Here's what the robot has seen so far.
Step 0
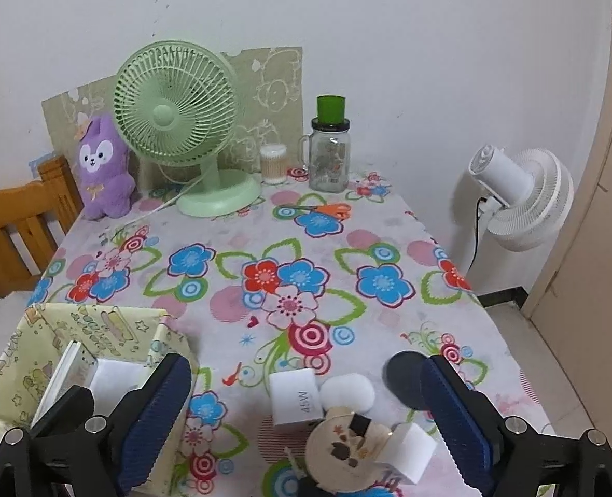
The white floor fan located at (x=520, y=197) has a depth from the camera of 65.1 cm.
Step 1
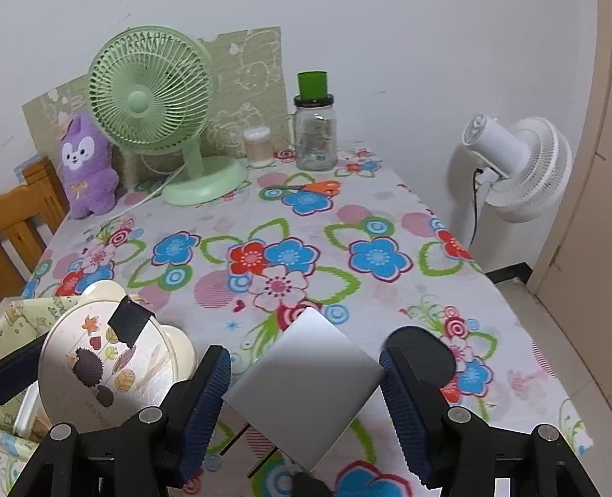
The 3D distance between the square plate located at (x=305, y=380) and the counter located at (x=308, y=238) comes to 34.6 cm.
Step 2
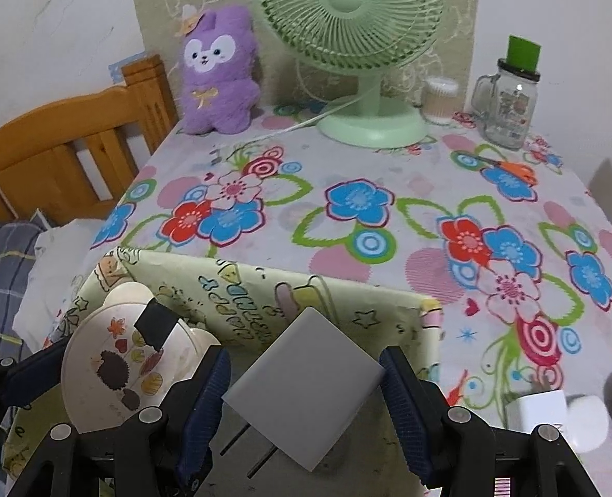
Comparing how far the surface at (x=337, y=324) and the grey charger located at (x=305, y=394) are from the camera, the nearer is the grey charger located at (x=305, y=394).
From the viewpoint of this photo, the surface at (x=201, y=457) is 7.5 cm away.
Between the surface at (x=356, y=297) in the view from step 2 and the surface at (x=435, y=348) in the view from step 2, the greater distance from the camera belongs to the surface at (x=356, y=297) in the view from step 2.
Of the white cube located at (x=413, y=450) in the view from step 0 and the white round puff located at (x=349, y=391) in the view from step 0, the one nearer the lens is the white cube.
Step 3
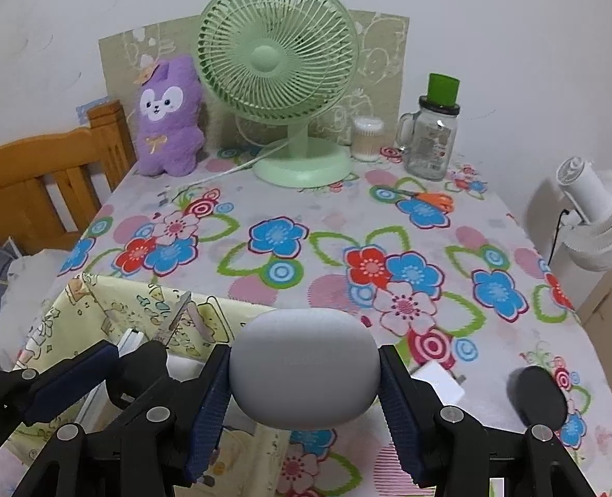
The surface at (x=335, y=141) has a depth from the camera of 63.8 cm.
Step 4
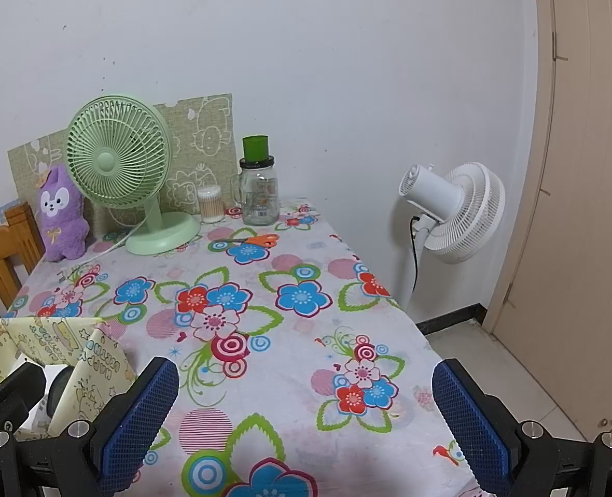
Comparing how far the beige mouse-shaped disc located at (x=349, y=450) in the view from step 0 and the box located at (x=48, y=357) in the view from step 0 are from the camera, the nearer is the beige mouse-shaped disc.
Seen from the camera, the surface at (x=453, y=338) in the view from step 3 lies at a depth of 29.3 cm.
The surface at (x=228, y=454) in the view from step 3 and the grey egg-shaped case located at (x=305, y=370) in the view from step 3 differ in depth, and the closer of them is the grey egg-shaped case located at (x=305, y=370) in the view from step 3.
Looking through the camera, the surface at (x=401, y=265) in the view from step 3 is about 37.2 cm away.
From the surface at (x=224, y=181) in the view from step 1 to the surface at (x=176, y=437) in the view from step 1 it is 54.1 cm.
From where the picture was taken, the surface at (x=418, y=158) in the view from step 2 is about 40.4 cm away.
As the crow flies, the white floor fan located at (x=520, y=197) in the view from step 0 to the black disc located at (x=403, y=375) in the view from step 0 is 61.3 cm.
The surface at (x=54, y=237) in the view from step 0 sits 67.8 cm from the camera.
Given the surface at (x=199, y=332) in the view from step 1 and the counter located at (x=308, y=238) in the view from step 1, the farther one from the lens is the counter located at (x=308, y=238) in the view from step 1.
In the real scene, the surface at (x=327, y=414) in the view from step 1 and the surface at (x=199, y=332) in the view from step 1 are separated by 26.7 cm, point to point.
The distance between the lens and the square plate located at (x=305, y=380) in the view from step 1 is 9.8 cm.
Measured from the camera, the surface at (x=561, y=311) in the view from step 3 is 31.2 cm away.
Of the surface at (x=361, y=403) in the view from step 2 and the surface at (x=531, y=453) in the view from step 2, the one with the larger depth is the surface at (x=361, y=403) in the view from step 2.
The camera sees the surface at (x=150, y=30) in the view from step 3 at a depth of 45.0 cm.
